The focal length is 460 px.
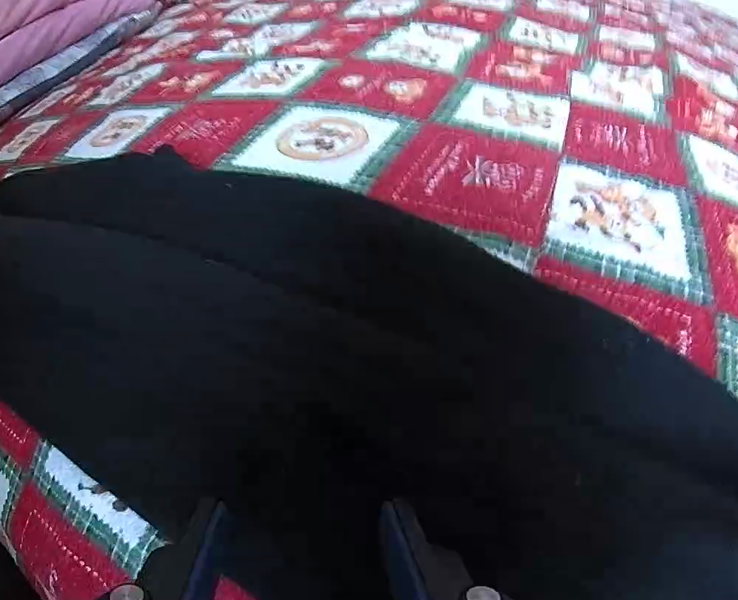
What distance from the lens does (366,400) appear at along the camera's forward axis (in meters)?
0.141

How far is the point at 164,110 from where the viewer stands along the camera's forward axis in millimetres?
331

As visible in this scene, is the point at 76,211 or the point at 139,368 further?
the point at 76,211

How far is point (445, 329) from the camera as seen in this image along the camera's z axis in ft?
0.522

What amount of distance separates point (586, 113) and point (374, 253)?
0.743ft

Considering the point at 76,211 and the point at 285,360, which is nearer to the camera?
the point at 285,360

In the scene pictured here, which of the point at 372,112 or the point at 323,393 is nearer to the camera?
the point at 323,393

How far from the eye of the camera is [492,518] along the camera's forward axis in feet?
0.382

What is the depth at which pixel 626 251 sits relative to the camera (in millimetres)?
187

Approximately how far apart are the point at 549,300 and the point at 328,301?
0.272 feet

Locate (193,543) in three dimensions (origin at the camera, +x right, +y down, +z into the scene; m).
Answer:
(-0.036, 0.050, 0.079)

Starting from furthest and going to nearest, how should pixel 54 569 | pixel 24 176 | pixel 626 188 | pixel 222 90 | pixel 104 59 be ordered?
pixel 104 59
pixel 222 90
pixel 24 176
pixel 626 188
pixel 54 569

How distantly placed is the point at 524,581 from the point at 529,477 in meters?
0.031

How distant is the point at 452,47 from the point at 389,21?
105 millimetres

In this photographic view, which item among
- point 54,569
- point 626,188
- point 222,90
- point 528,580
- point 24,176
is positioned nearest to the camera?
point 528,580

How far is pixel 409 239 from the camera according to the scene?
0.584ft

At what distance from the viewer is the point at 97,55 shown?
0.596m

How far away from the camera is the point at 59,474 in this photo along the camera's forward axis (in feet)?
0.511

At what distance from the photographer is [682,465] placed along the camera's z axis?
118mm

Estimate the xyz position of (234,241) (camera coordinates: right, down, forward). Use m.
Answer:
(-0.057, -0.027, 0.191)

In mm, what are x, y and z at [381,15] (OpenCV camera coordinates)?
(28, -335, 458)

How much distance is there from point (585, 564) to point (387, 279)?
0.390ft

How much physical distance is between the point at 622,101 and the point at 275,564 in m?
0.387
